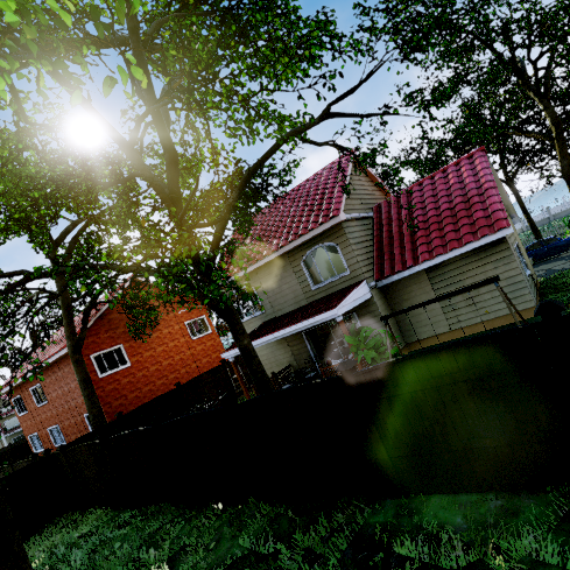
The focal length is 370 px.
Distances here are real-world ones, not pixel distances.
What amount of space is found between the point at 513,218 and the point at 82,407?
85.0 ft

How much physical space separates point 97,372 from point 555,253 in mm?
28930

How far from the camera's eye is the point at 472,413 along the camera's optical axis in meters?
5.19

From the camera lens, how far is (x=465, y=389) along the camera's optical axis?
519 centimetres

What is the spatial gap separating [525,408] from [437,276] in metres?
10.2

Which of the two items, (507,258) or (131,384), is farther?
(131,384)

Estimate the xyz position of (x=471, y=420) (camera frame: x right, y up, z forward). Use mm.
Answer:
(2724, -1971, 5216)

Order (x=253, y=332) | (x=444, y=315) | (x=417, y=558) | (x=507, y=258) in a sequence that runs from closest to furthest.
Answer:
(x=417, y=558)
(x=507, y=258)
(x=444, y=315)
(x=253, y=332)

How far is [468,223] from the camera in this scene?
13.5 metres

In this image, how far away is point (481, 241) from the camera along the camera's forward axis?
12.9 metres

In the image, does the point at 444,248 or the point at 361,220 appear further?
the point at 361,220

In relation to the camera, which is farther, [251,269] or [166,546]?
[251,269]

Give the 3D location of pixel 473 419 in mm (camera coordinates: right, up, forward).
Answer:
(2748, -1947, 5197)

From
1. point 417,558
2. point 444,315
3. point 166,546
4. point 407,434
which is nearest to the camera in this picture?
point 417,558

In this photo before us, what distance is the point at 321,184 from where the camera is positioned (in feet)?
57.9

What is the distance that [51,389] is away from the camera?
24.4m

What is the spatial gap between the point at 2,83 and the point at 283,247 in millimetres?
11819

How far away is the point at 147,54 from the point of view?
403 inches

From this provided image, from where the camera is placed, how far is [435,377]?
540cm

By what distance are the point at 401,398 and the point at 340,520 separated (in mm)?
2507

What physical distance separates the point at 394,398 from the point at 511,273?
9749mm

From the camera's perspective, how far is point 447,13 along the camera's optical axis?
293 inches

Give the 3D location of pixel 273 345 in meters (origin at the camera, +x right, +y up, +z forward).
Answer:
(-0.52, -3.02, 18.30)
